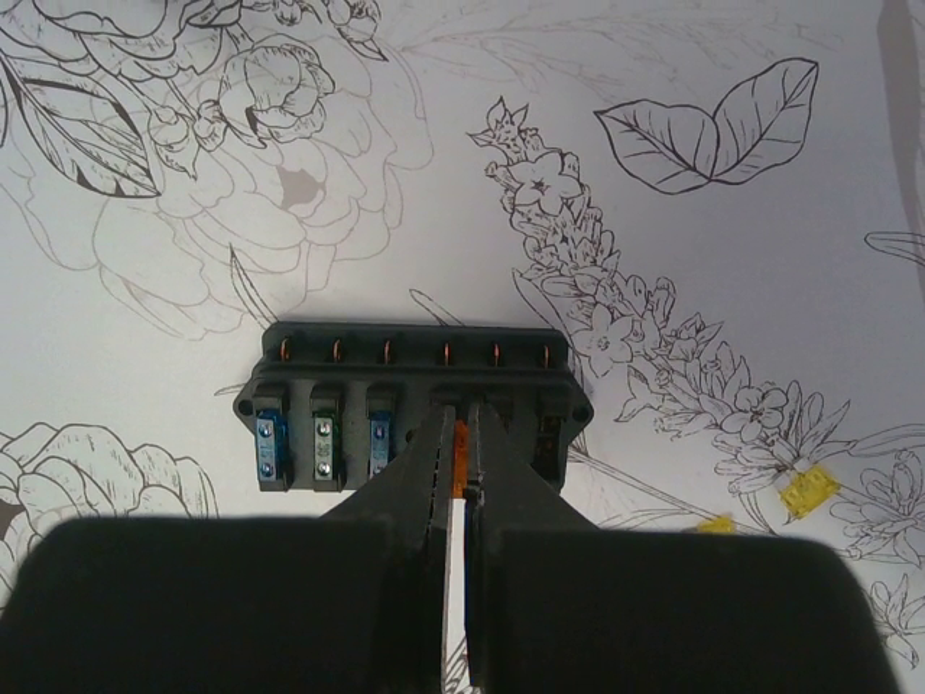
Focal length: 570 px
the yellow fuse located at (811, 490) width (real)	19 millimetres
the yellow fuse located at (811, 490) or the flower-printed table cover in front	the flower-printed table cover
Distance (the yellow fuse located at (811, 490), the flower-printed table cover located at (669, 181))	125 millimetres
